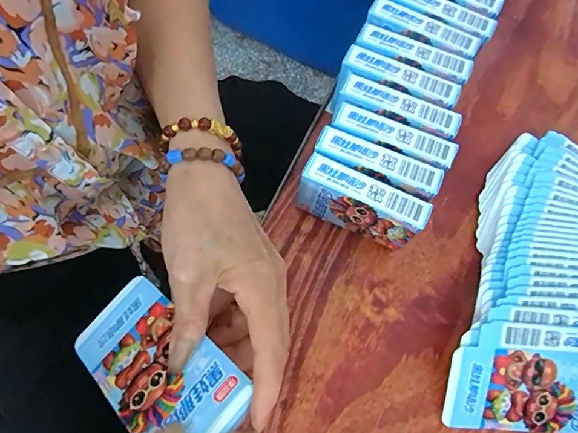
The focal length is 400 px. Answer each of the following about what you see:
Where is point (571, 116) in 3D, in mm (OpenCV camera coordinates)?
(272, -96, 389)

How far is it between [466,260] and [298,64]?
0.94 meters

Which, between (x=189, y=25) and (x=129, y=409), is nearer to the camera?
(x=129, y=409)

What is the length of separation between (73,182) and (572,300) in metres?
0.36

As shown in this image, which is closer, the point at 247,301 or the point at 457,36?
the point at 247,301

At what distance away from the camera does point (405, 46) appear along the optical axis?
32.2 centimetres

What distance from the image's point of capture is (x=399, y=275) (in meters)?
0.33

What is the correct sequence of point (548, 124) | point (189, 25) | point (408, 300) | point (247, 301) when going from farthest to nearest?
1. point (548, 124)
2. point (408, 300)
3. point (189, 25)
4. point (247, 301)

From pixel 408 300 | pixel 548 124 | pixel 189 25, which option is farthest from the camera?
pixel 548 124

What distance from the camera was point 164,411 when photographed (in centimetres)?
22.3

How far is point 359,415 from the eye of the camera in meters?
0.29

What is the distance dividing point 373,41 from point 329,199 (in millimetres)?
136

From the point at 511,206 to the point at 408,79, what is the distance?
0.13 meters

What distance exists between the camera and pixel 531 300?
287 millimetres

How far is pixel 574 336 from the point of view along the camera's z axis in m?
0.28

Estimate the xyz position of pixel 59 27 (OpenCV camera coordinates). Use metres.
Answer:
(-0.120, -0.099, 0.205)

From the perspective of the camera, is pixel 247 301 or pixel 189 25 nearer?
pixel 247 301

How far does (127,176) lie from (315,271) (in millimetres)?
177

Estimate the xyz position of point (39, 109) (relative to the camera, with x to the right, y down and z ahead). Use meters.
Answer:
(-0.134, -0.058, 0.210)

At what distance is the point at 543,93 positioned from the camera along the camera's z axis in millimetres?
397

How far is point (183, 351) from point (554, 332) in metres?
0.26

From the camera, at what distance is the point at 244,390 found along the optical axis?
219 millimetres

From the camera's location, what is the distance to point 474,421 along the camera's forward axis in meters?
0.29
